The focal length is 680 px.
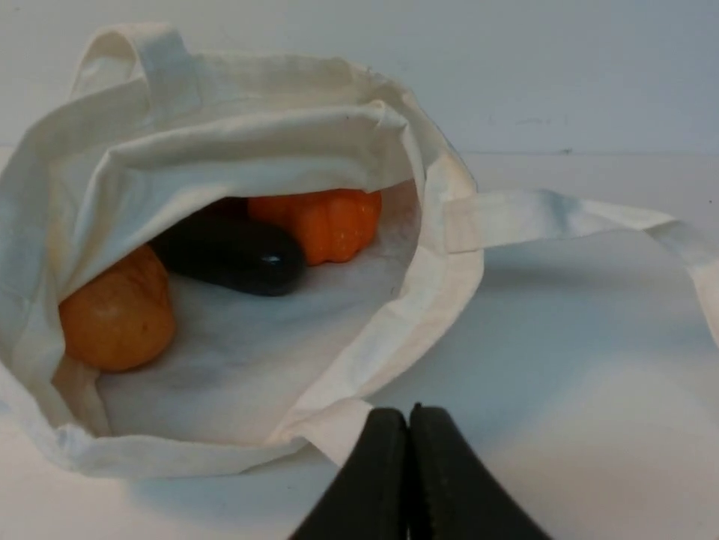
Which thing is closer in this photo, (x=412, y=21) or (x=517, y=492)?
(x=517, y=492)

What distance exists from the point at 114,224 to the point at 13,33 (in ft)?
0.94

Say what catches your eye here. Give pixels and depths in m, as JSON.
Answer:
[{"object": "round brown vegetable", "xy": [116, 314], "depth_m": 0.321}]

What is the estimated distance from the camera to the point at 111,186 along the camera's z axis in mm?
310

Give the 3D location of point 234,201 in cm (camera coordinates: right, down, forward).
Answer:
(-7.8, -4.3, 42.5)

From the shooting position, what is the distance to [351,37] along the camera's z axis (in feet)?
1.69

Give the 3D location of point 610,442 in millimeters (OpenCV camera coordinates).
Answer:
(117, 80, 314)

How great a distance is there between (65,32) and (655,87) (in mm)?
457

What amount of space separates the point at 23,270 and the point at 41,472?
0.282 ft

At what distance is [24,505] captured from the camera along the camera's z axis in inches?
10.87

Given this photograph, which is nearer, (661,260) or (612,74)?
(661,260)

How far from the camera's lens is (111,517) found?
0.27 m

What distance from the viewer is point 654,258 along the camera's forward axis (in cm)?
44.9

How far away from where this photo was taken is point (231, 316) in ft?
1.26

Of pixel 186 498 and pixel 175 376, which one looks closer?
pixel 186 498

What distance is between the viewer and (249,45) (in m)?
0.52

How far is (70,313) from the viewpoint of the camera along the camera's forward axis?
1.034 ft

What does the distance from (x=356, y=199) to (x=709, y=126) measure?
0.35 meters
